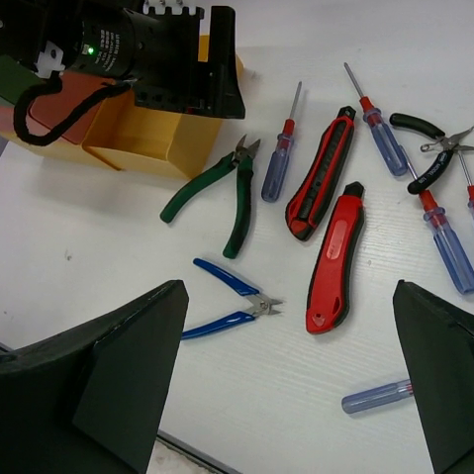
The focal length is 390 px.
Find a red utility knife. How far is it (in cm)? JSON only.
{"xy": [329, 305], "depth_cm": 35.7}
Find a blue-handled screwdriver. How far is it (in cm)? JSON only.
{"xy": [391, 151], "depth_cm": 39.3}
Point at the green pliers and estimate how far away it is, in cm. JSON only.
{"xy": [241, 159], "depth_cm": 46.7}
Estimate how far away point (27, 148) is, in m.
0.618
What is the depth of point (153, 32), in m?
0.317
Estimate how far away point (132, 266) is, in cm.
48.8
